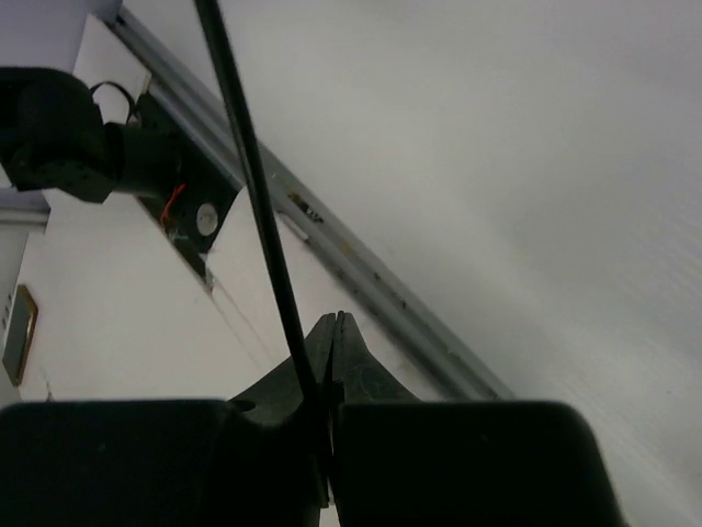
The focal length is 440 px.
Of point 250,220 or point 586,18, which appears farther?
point 250,220

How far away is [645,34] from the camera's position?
195mm

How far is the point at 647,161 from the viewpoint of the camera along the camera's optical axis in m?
0.195

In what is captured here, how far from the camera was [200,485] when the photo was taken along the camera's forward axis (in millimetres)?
30

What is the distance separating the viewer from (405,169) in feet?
0.898

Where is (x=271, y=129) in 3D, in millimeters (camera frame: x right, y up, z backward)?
(-66, 111, -348)

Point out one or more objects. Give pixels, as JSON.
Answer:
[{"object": "cable", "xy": [248, 165]}]

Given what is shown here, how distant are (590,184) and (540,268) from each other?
0.047 m

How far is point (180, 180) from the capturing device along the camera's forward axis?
410 millimetres

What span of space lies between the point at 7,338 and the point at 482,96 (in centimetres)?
85.8

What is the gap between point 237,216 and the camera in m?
0.368

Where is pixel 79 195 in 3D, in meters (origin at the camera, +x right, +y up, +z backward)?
(-0.223, 0.058, -0.351)

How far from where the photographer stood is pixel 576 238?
0.703 feet

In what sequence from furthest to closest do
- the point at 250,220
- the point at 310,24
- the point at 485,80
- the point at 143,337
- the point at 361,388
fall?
the point at 143,337 > the point at 250,220 > the point at 310,24 > the point at 485,80 > the point at 361,388

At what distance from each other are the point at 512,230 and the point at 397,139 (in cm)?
9.4

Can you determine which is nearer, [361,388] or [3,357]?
[361,388]

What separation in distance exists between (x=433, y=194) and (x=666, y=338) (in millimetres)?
138

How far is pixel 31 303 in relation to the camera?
2.220 feet
